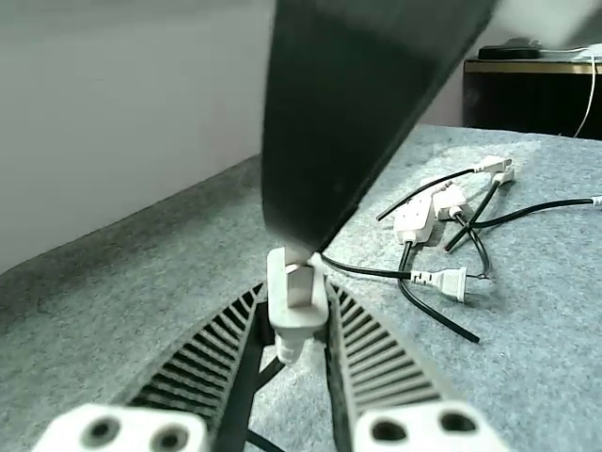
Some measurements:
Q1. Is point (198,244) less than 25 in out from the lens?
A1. yep

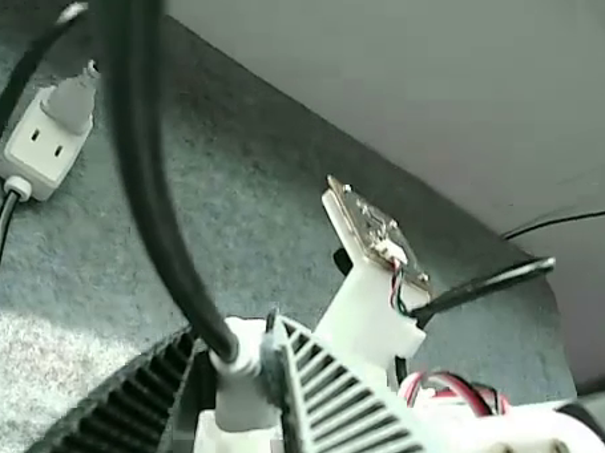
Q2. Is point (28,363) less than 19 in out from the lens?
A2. yep

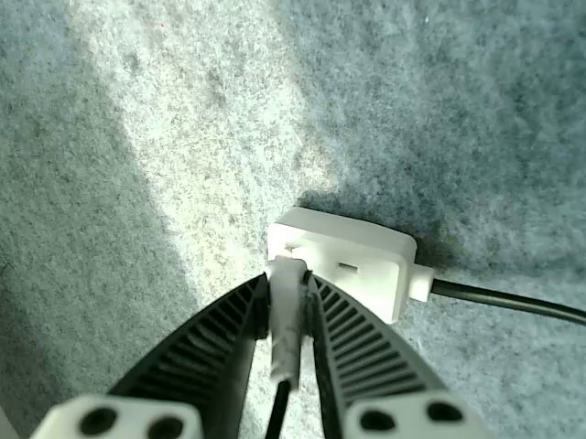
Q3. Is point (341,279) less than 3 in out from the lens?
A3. nope

